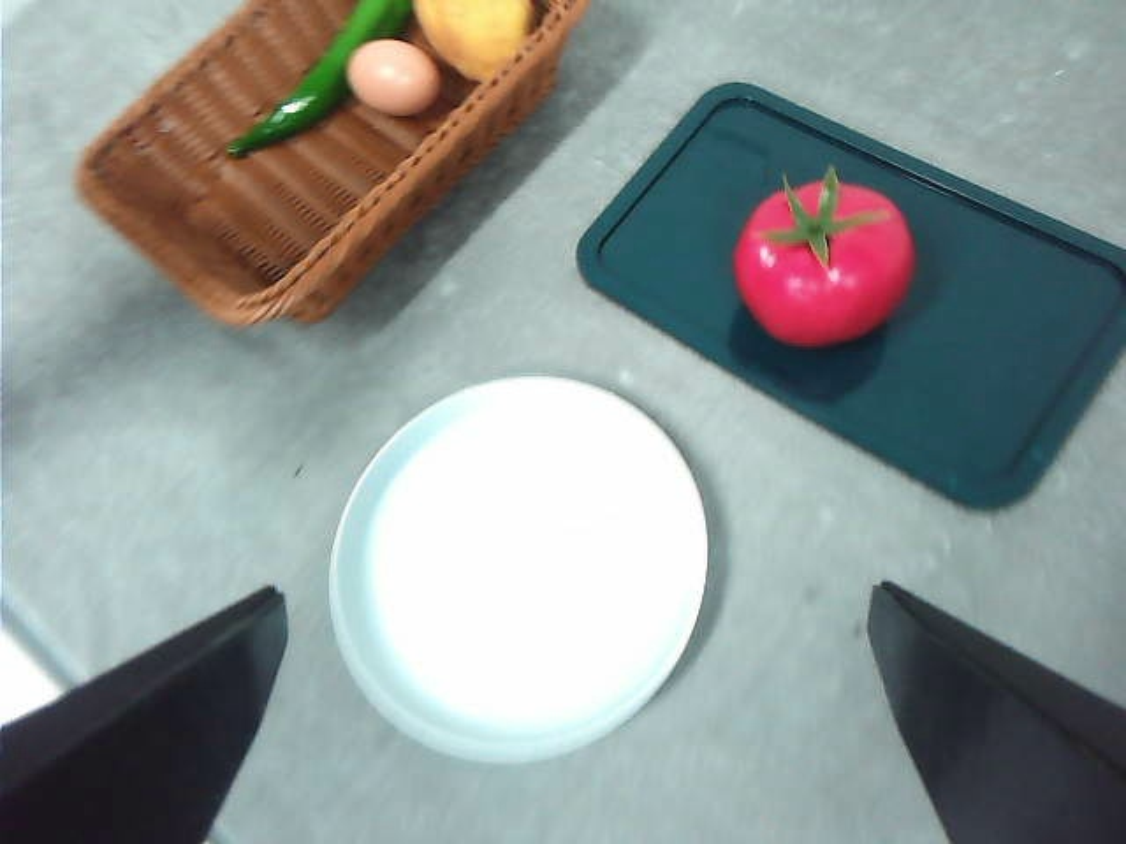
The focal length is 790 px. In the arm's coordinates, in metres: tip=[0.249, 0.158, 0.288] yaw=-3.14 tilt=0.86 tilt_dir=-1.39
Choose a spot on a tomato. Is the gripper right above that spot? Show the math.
Tomato: at (824, 261)
Where the gripper would land: (696, 753)
Gap right in the picture ≈ 0.075 m
Gap up in the picture ≈ 0.201 m
Picture right, in the arm's axes = (cos(yaw), sin(yaw)) = (cos(-3.14), sin(-3.14)) = (-1.000, -0.002)
Picture up, in the arm's axes = (-sin(yaw), cos(yaw)) = (0.002, -1.000)
Move = gap right × picture right + gap up × picture up = 0.075 × (-1.000, -0.002) + 0.201 × (0.002, -1.000) = (-0.075, -0.201) m
Goal = tip + move = (0.249, 0.158) + (-0.075, -0.201) = (0.174, -0.043) m
Length of the move = √((-0.075)² + (-0.201)²) = 0.215 m
Lined up (within 0.02 m)? 0.215 ≥ 0.02, so no
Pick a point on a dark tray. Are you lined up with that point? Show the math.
Dark tray: at (986, 378)
Where the gripper would land: (696, 753)
Gap right in the picture ≈ 0.153 m
Gap up in the picture ≈ 0.170 m
Picture right, in the arm's axes = (cos(yaw), sin(yaw)) = (cos(-3.14), sin(-3.14)) = (-1.000, -0.002)
Picture up, in the arm's axes = (-sin(yaw), cos(yaw)) = (0.002, -1.000)
Move = gap right × picture right + gap up × picture up = 0.153 × (-1.000, -0.002) + 0.170 × (0.002, -1.000) = (-0.153, -0.170) m
Goal = tip + move = (0.249, 0.158) + (-0.153, -0.170) = (0.096, -0.012) m
Length of the move = √((-0.153)² + (-0.170)²) = 0.229 m
Lined up (within 0.02 m)? 0.229 ≥ 0.02, so no
